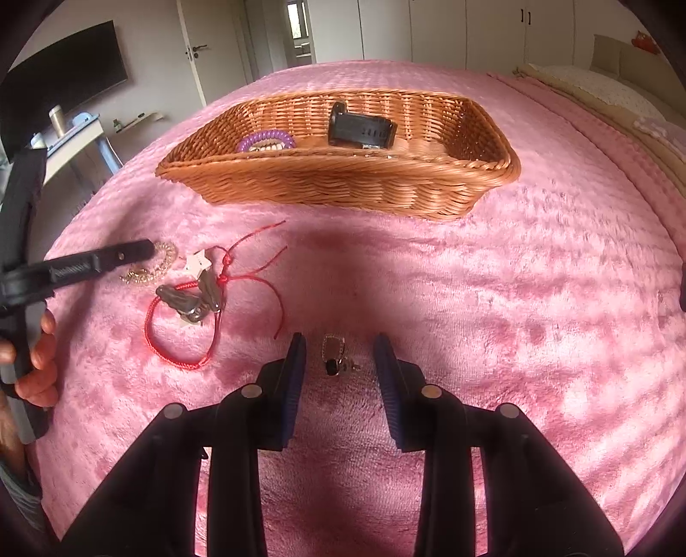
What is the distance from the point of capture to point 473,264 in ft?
0.515

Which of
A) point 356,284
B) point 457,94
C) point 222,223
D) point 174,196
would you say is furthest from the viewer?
point 457,94

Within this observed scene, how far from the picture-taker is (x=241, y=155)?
15.3cm

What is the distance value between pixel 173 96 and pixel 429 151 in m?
2.199

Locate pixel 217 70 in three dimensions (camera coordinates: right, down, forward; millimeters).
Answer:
(-1150, -1908, 1660)

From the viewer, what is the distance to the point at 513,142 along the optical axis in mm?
281

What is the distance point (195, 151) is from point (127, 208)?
5.96 inches

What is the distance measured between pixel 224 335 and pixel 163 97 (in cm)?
220.3

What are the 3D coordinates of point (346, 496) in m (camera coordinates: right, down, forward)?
(0.002, 0.093, 0.084)

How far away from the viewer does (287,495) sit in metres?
0.085

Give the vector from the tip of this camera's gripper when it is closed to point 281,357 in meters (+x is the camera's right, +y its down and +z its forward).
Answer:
(-0.032, 0.004, 0.000)

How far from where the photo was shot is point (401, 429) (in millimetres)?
66

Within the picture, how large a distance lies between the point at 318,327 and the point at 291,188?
0.109 meters

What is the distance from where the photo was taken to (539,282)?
0.464ft

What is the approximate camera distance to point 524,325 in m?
0.125

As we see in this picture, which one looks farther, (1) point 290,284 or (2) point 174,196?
(2) point 174,196

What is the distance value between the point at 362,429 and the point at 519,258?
150mm

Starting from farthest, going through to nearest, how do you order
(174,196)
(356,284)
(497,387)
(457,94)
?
(457,94), (174,196), (356,284), (497,387)

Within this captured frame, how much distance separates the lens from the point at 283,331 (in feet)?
0.455

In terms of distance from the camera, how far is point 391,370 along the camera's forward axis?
0.090 m

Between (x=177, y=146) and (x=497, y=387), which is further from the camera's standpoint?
(x=177, y=146)

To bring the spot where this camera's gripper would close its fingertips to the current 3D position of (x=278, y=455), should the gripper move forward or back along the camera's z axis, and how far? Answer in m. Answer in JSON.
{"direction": "back", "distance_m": 0.031}

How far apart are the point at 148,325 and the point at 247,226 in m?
0.108

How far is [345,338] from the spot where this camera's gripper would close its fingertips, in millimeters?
7

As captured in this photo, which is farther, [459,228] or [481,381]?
[459,228]

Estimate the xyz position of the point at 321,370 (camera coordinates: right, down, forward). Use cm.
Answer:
(-1.0, 4.5, 12.4)

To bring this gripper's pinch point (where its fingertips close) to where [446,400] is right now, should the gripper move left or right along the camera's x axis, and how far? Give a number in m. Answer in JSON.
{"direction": "right", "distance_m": 0.031}
